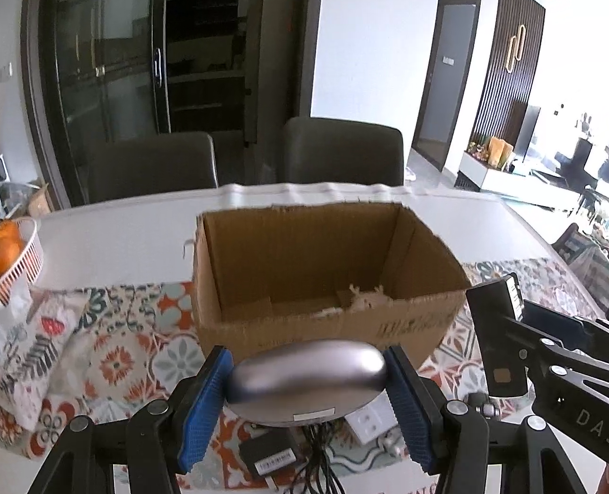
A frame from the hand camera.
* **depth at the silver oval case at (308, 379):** 3.6 inches
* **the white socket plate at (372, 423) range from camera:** 10.0 inches
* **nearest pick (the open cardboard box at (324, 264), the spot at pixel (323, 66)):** the open cardboard box at (324, 264)
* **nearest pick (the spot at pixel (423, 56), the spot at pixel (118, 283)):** the spot at pixel (118, 283)
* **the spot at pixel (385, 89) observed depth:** 51.5 inches
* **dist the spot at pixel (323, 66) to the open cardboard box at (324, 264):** 48.0 inches
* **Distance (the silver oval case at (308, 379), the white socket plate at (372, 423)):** 8.7 inches
